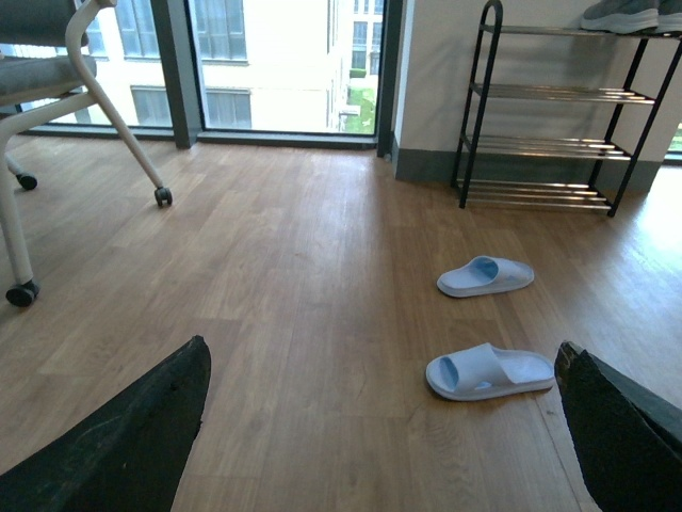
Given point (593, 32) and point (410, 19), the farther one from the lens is point (410, 19).
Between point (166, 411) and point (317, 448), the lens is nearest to point (166, 411).
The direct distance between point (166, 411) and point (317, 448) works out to 60.3 cm.
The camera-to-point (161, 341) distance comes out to 81.0 cm.
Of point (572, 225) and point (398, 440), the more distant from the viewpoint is point (572, 225).
